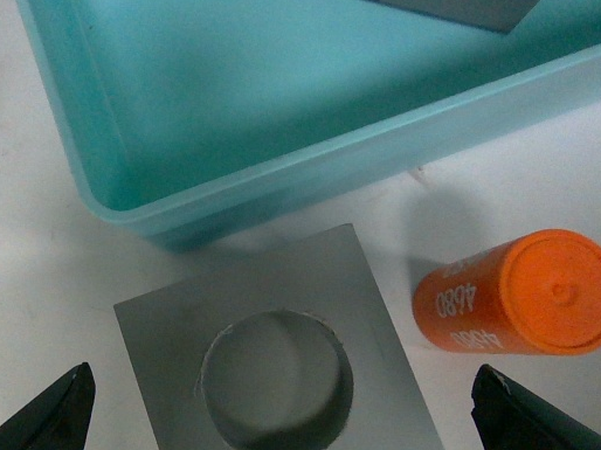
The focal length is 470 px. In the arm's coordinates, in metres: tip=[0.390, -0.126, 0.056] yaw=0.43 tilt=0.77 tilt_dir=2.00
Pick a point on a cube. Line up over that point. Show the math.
Cube: pixel (278, 388)
Where the gripper would land: (252, 377)
Gap right in the image ≈ 0.010 m
Gap up in the image ≈ -0.003 m
Image right, in the arm's axes = (cos(yaw), sin(yaw)) = (cos(0.43), sin(0.43)) = (0.909, 0.417)
Image up, in the arm's axes = (-sin(yaw), cos(yaw)) = (-0.417, 0.909)
Move = gap right · image right + gap up · image up = 0.010 · (0.909, 0.417) + (-0.003) · (-0.417, 0.909) = (0.010, 0.001) m
New position = tip + move = (0.390, -0.126) + (0.010, 0.001) = (0.400, -0.125) m
Length of the move = √(0.010² + 0.001²) = 0.010 m
Lined up before moving (within 0.02 m)? 0.010 < 0.02, so yes
